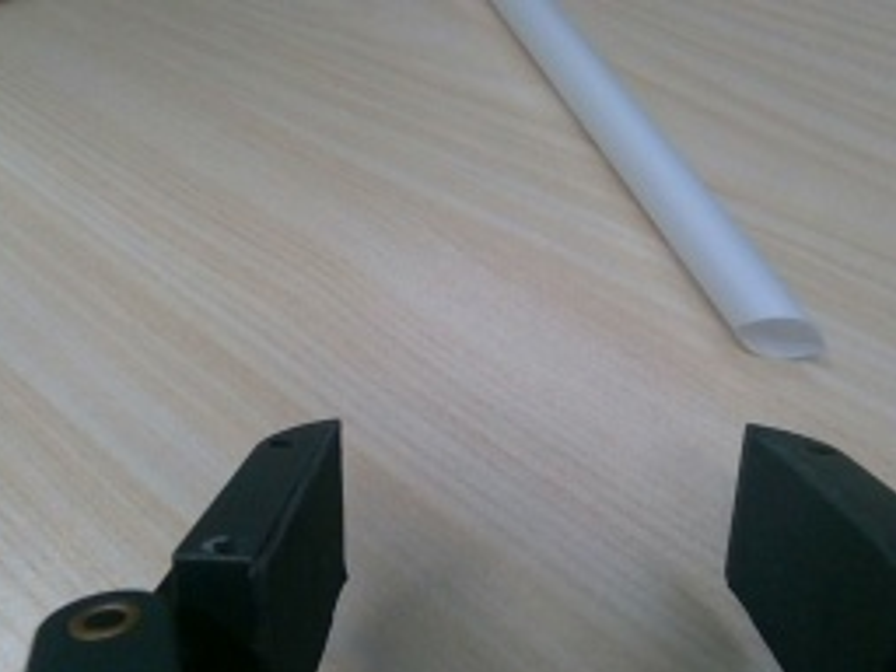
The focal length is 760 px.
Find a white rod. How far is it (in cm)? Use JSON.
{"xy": [757, 306], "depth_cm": 13.6}
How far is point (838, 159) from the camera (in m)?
0.167
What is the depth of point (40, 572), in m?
0.121
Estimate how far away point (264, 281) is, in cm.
15.2
